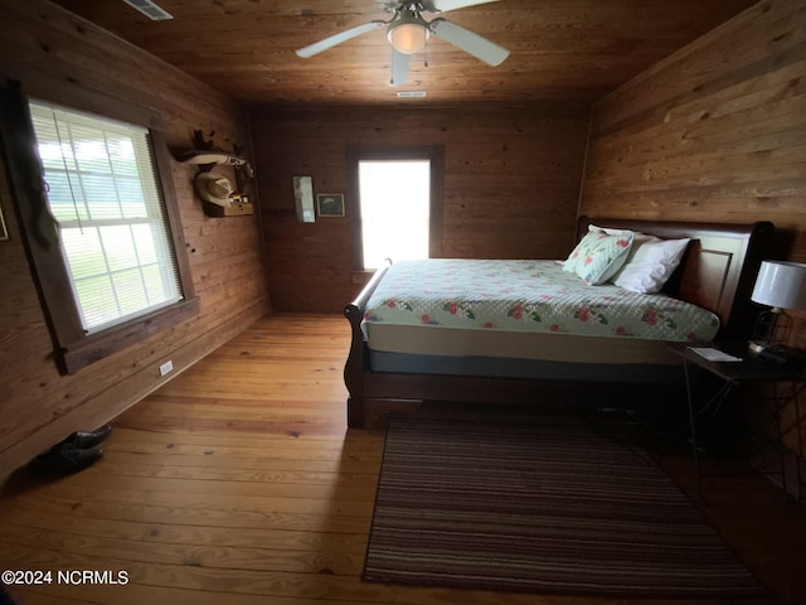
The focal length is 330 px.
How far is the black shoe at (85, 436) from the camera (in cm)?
184.3
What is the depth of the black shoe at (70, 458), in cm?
171.6
